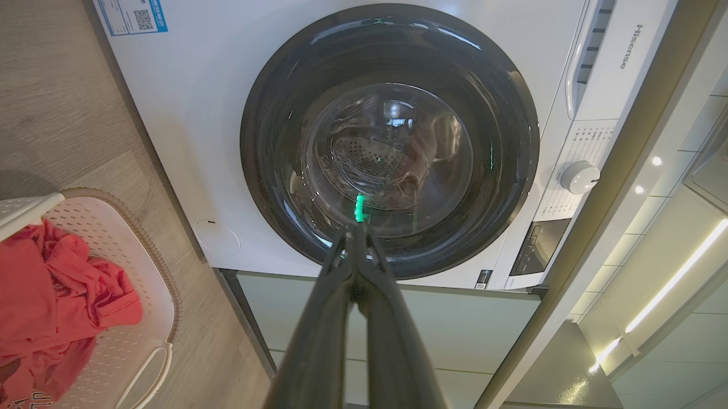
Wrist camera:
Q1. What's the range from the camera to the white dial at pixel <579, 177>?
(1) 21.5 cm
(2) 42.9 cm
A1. (2)

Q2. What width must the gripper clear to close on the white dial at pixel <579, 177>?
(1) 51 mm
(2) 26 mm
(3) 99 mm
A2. (1)

